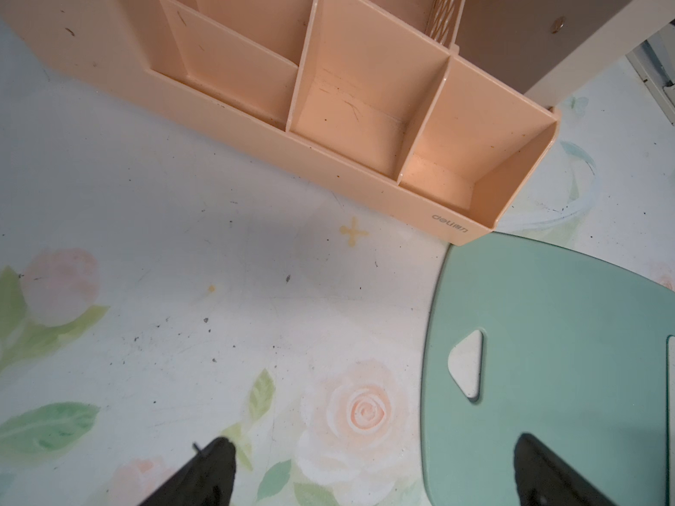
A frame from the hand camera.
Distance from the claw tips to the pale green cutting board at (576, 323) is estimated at 28.6 cm.
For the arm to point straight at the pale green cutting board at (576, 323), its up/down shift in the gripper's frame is 9.2 cm down.
